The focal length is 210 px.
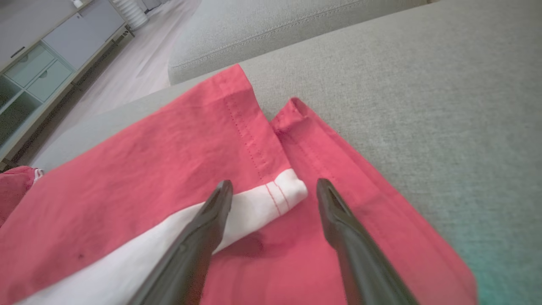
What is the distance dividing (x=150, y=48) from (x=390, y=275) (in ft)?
7.947

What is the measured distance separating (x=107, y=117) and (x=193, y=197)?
340mm

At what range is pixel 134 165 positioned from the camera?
113 mm

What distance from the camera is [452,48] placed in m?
0.144

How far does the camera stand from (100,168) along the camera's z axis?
0.114 metres

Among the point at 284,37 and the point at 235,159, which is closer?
the point at 235,159

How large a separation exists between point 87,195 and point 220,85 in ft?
0.318

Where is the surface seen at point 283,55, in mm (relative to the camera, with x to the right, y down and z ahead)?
(14, -128, 232)

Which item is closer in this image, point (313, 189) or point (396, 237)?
point (396, 237)

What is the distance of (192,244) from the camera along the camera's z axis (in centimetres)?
7.3

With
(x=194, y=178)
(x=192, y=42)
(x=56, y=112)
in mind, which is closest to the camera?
(x=194, y=178)

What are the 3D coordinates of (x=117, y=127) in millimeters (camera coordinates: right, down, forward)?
(-209, -57, 279)

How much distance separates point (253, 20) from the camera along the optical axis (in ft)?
1.309

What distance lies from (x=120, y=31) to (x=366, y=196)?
3.248 m

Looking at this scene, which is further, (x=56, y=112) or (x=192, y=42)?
(x=56, y=112)

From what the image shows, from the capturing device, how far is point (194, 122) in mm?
122

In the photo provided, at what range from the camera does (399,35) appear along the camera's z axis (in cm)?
17.7

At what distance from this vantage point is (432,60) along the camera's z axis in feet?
0.473

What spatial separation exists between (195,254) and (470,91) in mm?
170

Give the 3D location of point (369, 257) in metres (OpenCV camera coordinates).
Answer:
(0.031, 0.028, 0.066)

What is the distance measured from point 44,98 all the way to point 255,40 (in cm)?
218.4

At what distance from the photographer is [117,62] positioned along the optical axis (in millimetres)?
2062

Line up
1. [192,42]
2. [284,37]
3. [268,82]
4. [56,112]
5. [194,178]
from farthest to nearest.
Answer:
[56,112] → [192,42] → [284,37] → [268,82] → [194,178]
